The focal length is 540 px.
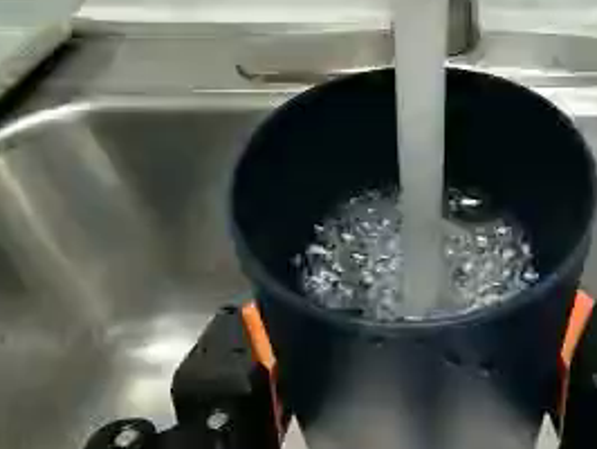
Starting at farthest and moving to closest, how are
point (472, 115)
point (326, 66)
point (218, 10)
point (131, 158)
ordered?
1. point (218, 10)
2. point (131, 158)
3. point (326, 66)
4. point (472, 115)

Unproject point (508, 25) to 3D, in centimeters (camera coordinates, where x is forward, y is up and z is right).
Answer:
(36.2, 14.5, 15.1)

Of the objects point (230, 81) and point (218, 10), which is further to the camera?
point (218, 10)

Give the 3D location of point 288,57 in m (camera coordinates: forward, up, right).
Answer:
(0.354, 0.110, -0.006)

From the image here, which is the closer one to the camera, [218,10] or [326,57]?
[326,57]

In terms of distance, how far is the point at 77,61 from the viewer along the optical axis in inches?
15.63

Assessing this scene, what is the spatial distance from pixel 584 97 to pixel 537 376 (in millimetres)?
243

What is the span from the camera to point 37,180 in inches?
14.39

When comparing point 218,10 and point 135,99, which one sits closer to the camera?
point 135,99

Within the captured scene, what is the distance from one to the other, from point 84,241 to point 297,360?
0.329 m

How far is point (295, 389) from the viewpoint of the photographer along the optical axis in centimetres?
11.5

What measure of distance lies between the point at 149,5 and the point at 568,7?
320mm

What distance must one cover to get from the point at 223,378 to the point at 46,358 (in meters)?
0.309

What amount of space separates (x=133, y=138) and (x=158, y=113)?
0.081 ft

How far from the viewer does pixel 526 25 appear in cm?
35.7

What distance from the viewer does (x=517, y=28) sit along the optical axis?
35.8cm

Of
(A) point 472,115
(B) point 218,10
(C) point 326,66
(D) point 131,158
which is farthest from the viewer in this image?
(B) point 218,10

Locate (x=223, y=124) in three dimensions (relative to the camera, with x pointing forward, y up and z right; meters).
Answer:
(0.349, 0.063, -0.045)

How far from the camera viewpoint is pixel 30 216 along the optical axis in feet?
1.217

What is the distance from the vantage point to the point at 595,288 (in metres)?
0.352

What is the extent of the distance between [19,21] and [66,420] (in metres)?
0.286

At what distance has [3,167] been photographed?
1.150 feet

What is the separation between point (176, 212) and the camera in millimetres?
401
